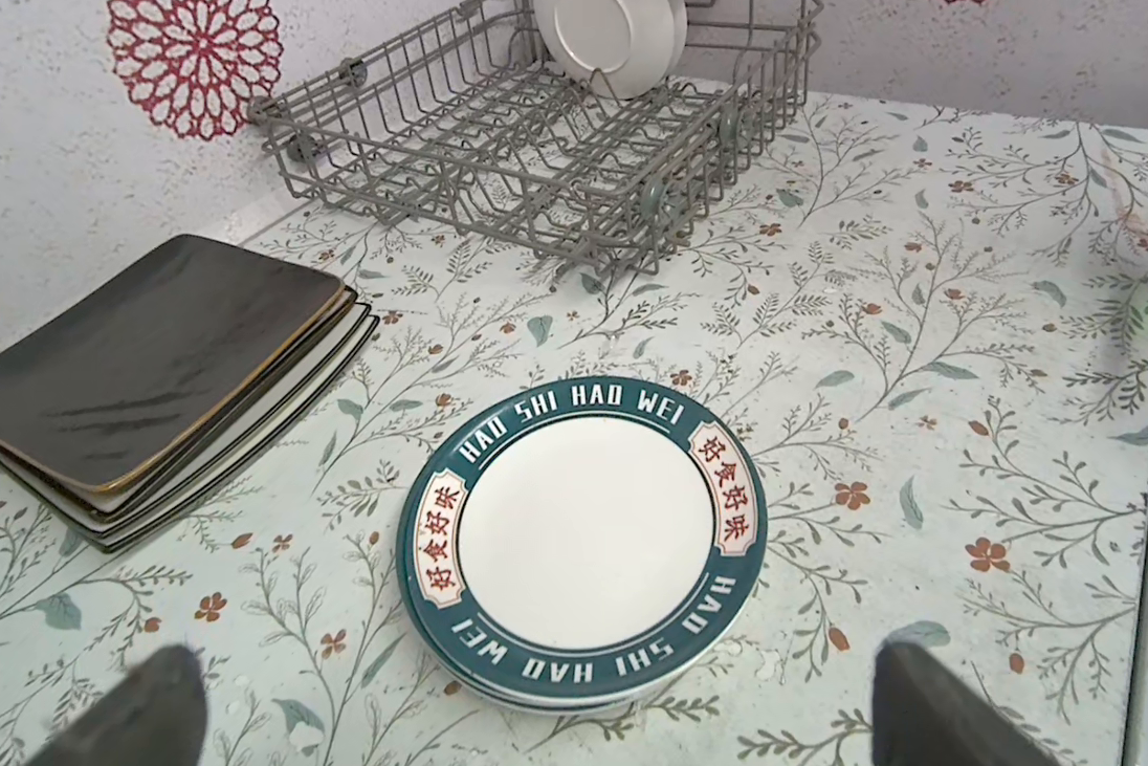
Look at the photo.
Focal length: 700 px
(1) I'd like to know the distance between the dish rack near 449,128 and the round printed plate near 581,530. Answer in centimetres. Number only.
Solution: 56.1
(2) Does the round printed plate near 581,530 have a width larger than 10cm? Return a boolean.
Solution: true
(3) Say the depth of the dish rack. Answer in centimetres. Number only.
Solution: 83.1
